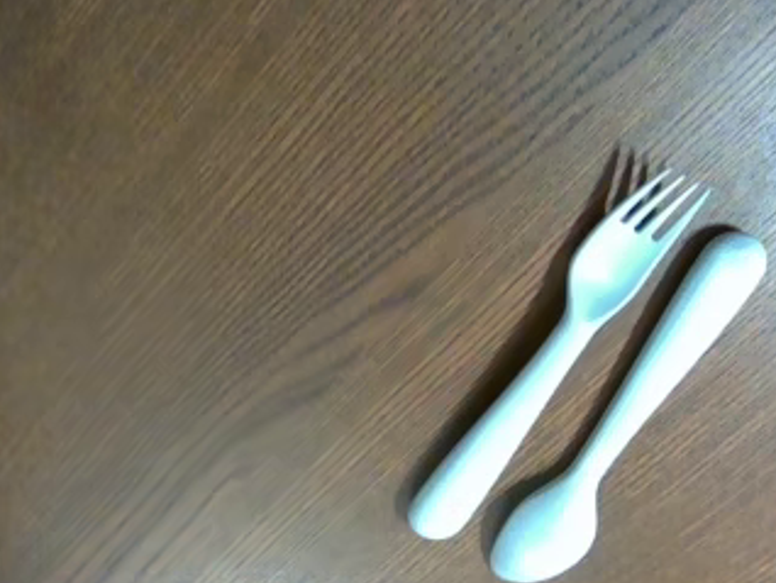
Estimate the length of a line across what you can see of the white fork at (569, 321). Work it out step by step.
True size ≈ 15.5 cm
Edges: (415, 528), (677, 178)
Size in the image = √((677 − 415)² + (528 − 178)²) = 437 px
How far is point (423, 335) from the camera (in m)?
0.271
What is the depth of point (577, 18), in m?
0.234
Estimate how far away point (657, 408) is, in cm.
28.1
